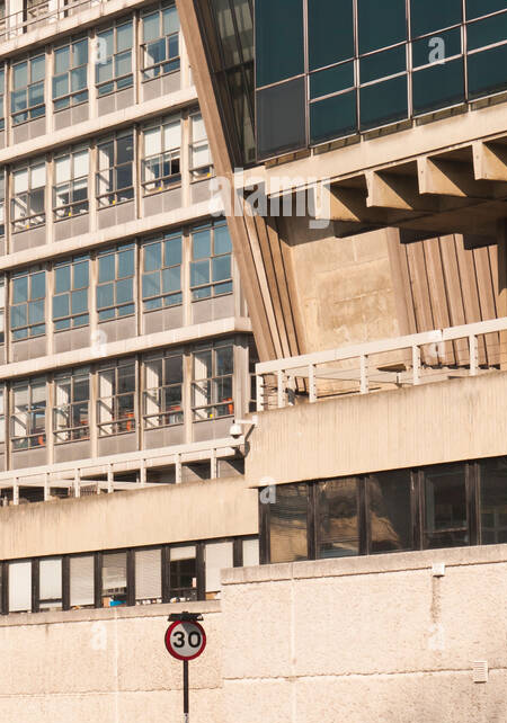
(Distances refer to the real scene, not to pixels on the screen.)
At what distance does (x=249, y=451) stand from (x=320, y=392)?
4.88 metres

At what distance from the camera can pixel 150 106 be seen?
65077 mm

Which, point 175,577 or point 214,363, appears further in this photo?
point 214,363

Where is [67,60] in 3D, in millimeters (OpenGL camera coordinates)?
(-6252, 10093, -70243)

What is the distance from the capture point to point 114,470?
54124mm

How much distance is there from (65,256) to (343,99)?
34.9 meters

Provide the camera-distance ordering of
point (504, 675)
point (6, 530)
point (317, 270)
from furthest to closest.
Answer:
1. point (6, 530)
2. point (317, 270)
3. point (504, 675)

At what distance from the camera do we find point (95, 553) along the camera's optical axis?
48.0m

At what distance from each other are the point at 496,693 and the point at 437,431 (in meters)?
4.19

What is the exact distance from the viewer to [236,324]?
201 feet

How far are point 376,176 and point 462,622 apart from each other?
27.7ft

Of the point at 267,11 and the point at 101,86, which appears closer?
the point at 267,11

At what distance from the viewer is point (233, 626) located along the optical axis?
34.7 meters

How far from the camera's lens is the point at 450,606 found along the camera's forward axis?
100 feet

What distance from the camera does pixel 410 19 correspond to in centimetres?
3424

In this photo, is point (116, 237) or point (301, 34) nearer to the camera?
point (301, 34)

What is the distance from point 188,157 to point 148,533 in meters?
20.2

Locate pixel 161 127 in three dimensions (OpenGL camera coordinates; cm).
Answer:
(-286, 727, -6530)

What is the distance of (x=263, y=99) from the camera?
3768 centimetres

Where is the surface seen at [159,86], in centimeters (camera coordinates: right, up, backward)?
(-293, 856, -6517)

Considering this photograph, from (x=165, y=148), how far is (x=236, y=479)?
22.9m

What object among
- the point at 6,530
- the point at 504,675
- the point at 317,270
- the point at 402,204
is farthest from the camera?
the point at 6,530

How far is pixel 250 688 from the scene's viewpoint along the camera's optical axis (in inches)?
1348
